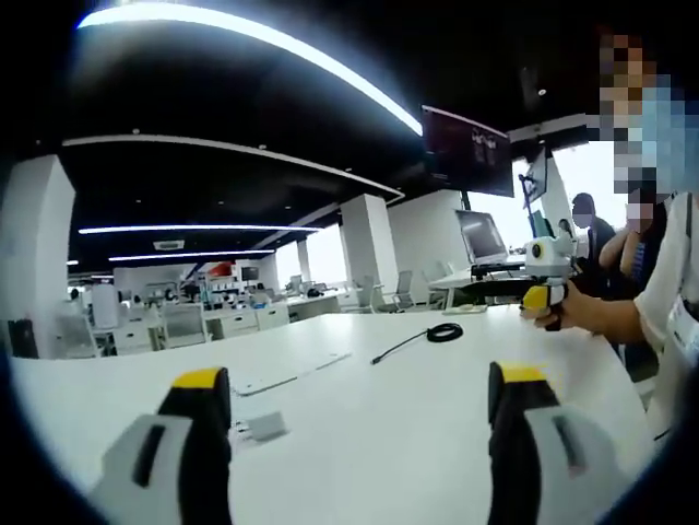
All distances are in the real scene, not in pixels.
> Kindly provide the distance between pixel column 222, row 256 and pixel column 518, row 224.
about 7.48 meters
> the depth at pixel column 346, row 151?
about 3.37 meters
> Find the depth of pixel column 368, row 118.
about 2.68 meters
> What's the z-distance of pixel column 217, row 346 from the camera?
about 0.72 meters
